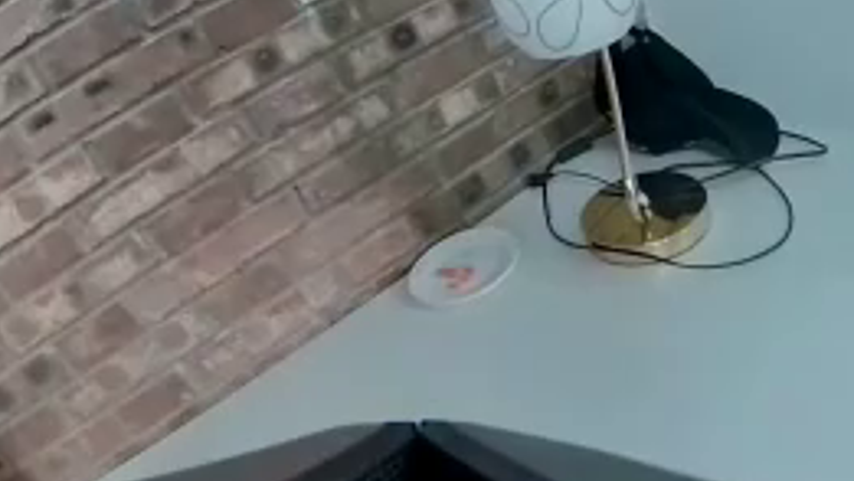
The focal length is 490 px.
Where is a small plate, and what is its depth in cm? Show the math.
Location: (472, 263)
Opposite edges: (411, 294), (516, 241)
Apparent size = sqrt((516 - 411)^2 + (294 - 241)^2) = 118 px
True size ≈ 15.3 cm
Distance from the camera = focal length * true size / apparent size = 490 * 15.3 / 118 = 63.5 cm
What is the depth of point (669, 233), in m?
0.49
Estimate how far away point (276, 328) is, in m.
0.63
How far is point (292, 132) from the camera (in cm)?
59.3
